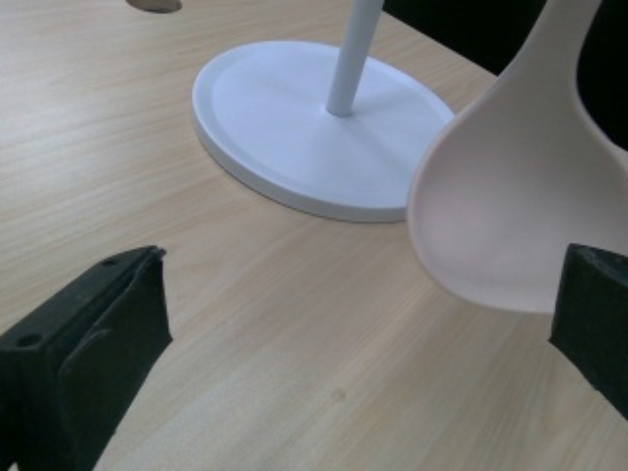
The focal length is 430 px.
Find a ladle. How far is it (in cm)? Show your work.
Location: (526, 185)
Opposite edges: (411, 192), (609, 141)
Span in pixels = √((609 − 411)² + (192 − 141)²) = 204 px
Physical span ≈ 7.2 cm
Distance from the camera = focal length × physical span ÷ span in pixels = 430 × 7.2 ÷ 204 = 15.2 cm
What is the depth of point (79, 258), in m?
0.20
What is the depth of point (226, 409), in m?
0.17
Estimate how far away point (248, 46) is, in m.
0.35
